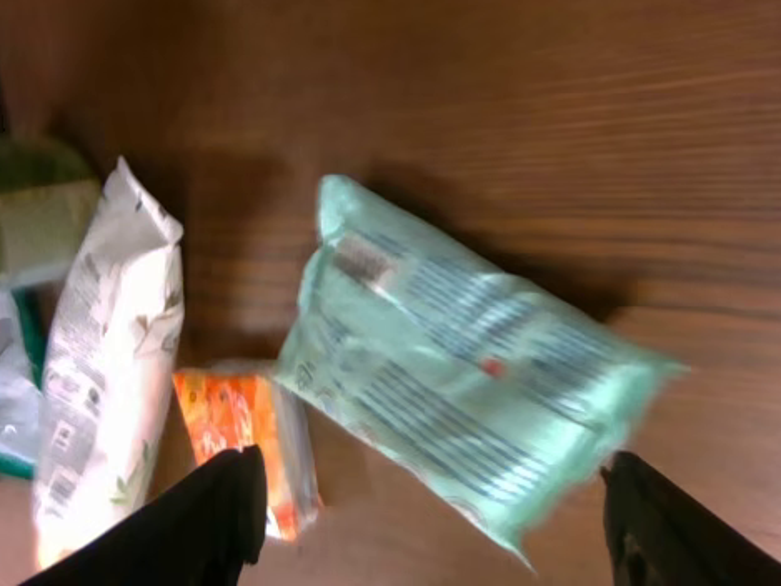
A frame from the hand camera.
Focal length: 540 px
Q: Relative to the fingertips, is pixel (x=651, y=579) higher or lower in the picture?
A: lower
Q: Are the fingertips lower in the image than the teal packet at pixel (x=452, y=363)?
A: yes
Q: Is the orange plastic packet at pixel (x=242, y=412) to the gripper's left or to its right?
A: left
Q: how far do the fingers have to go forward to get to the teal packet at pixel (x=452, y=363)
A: 6.8 cm
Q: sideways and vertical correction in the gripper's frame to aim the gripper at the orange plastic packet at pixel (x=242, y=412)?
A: 7.2 cm to the left; 6.6 cm down
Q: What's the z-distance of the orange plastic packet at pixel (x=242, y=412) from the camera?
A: 21.8 cm
